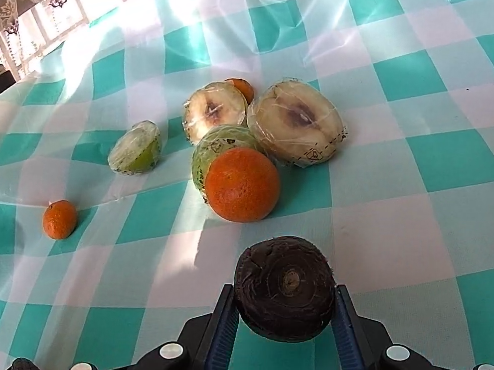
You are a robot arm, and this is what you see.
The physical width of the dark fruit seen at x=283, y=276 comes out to 1.4 in.
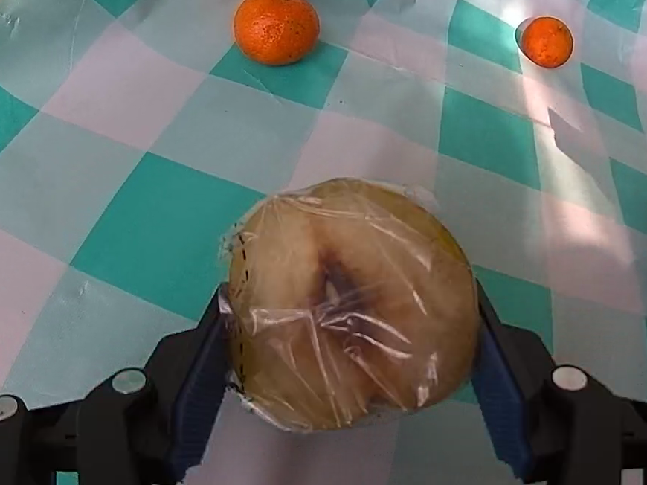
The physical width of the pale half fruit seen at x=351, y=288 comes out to 2.2 in.
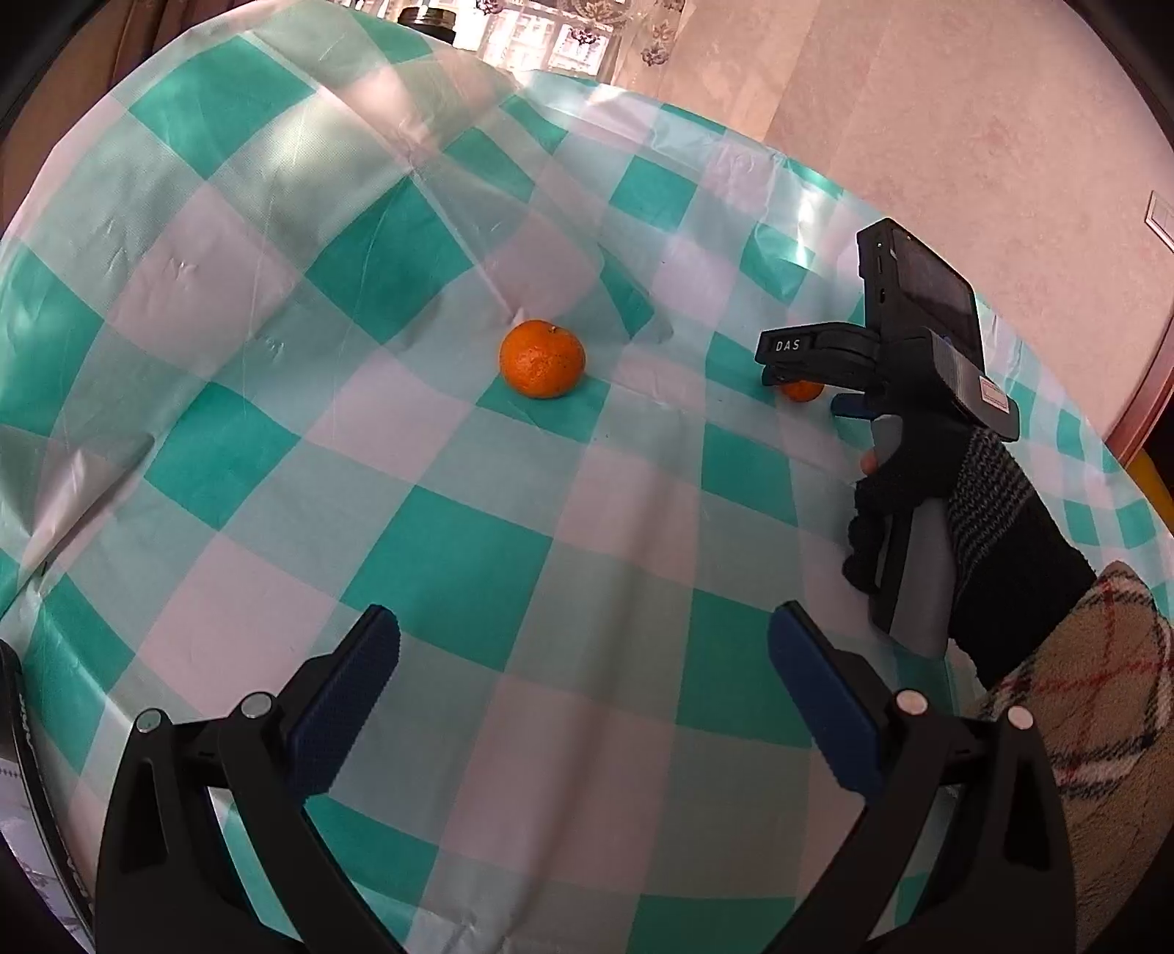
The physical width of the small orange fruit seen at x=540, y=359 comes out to 1.6 in.
